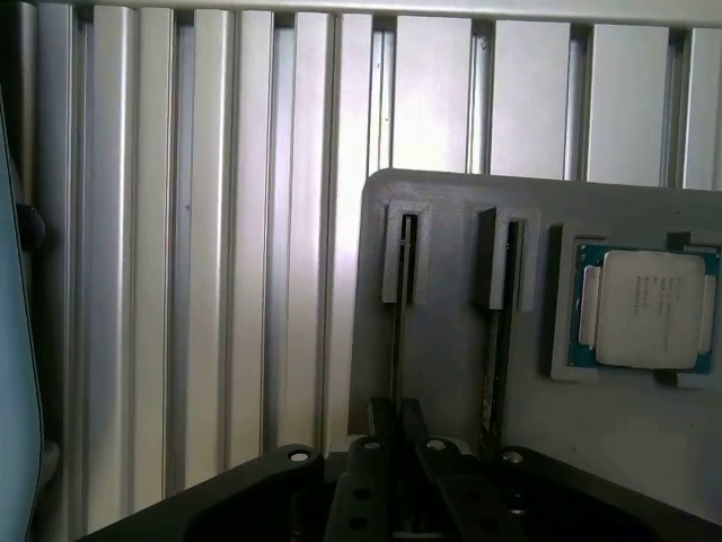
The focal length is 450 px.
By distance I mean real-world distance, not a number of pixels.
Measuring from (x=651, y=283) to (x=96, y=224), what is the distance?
0.21 metres

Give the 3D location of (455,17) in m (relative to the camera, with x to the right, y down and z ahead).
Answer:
(0.039, -0.105, 0.178)

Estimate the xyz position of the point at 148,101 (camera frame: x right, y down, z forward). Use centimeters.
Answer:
(-8.6, -7.1, 17.8)

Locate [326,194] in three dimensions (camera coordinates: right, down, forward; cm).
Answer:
(-1.4, -3.3, 18.0)

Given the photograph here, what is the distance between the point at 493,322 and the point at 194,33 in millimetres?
167

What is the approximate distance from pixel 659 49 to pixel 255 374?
0.21m

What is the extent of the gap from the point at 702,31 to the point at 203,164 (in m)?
0.21

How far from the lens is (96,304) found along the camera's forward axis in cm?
18.0

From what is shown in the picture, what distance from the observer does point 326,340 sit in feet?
0.59

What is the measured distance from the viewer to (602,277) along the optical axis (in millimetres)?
159

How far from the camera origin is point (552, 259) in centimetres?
16.9

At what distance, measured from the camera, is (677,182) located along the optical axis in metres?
0.18

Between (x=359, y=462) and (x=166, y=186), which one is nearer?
(x=359, y=462)

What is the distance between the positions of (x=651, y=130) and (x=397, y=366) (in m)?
0.14

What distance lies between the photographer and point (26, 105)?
17.6cm

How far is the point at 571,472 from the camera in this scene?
94 mm

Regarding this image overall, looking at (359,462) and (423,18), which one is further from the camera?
(423,18)

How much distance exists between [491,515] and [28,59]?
8.88 inches

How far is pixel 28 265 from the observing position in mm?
175

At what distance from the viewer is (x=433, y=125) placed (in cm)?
17.9
